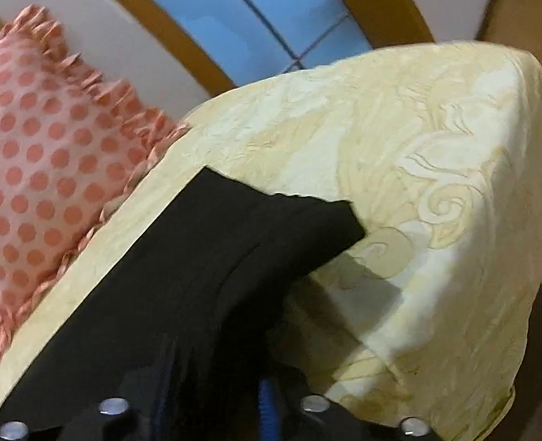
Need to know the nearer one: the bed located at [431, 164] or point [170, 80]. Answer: the bed located at [431, 164]
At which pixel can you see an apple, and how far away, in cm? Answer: not visible
